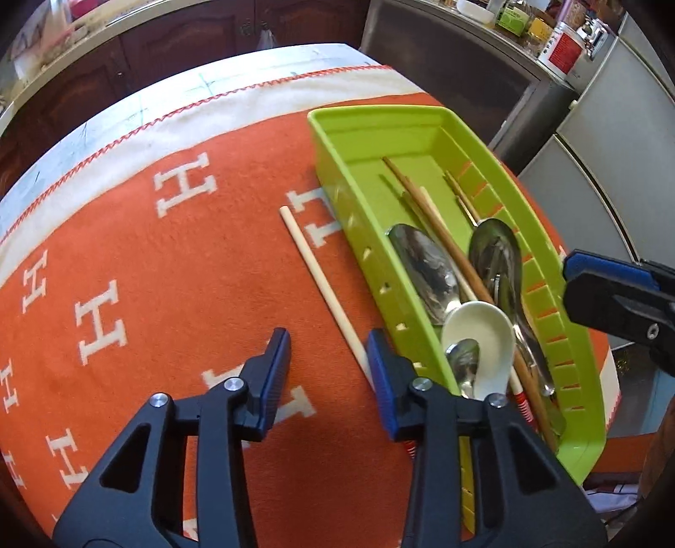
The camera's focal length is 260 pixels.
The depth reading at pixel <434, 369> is 9.0cm.
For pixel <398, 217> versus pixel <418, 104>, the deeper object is pixel <418, 104>.
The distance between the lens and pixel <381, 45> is 61.3cm.
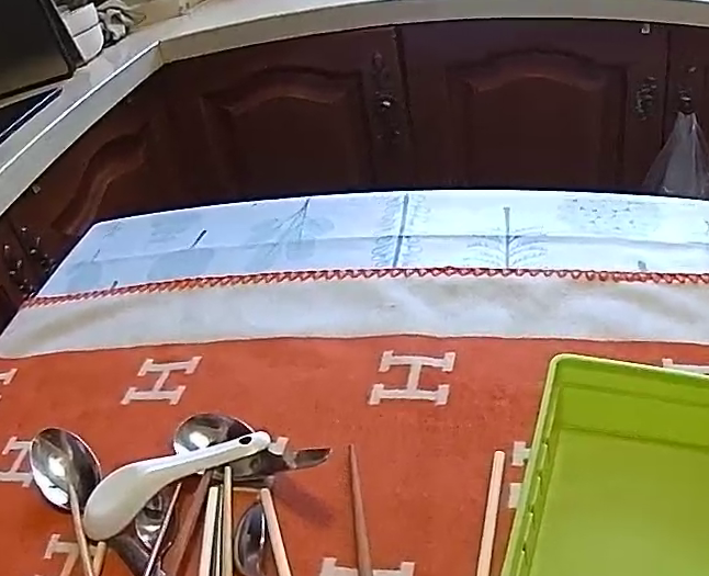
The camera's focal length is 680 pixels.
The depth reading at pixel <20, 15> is 83.9cm.
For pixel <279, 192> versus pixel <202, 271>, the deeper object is pixel <279, 192>.
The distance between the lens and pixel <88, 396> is 45.7cm.
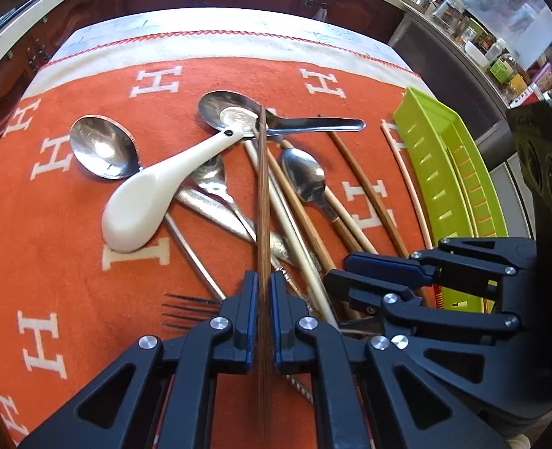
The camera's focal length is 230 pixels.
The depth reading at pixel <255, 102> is 17.0cm.
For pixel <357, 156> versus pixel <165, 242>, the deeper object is pixel <357, 156>.
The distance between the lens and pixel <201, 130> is 16.1cm.
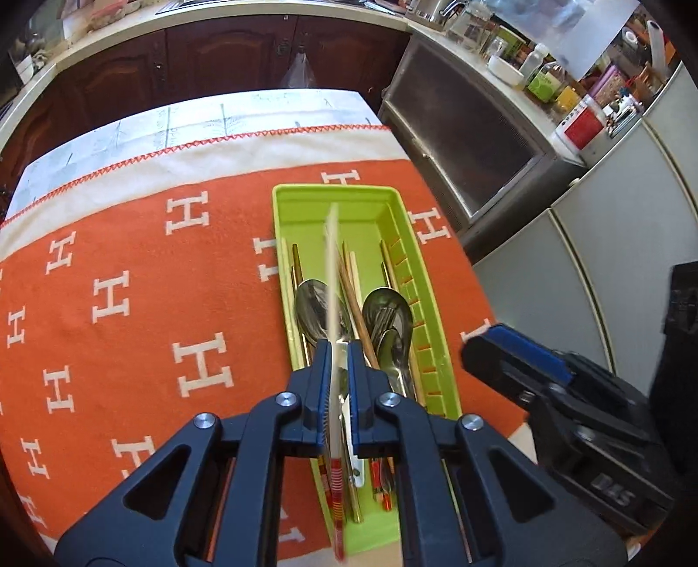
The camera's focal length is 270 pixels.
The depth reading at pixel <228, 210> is 25.7cm.
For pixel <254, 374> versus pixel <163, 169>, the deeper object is pixel <163, 169>.
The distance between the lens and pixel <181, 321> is 20.2cm.
